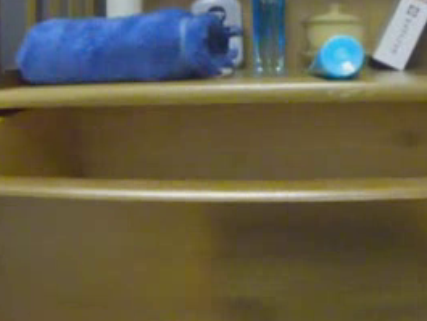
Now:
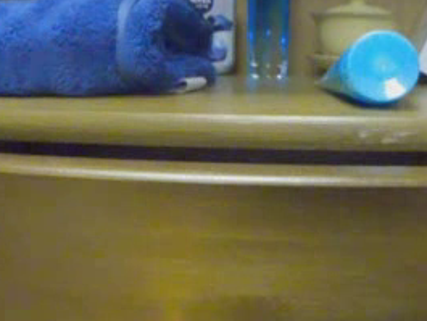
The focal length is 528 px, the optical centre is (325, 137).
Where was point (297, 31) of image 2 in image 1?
[290, 35]
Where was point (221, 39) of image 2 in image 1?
[234, 42]
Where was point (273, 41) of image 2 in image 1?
[272, 42]
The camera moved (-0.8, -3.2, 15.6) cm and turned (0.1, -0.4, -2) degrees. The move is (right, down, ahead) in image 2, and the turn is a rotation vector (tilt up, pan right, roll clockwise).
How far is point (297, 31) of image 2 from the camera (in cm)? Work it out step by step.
Same point in image 1: (290, 35)
Lens distortion: too large to triangulate
Estimated depth ≈ 50.4 cm
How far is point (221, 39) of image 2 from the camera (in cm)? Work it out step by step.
Same point in image 1: (234, 42)
Lens distortion: too large to triangulate
Estimated depth ≈ 45.1 cm
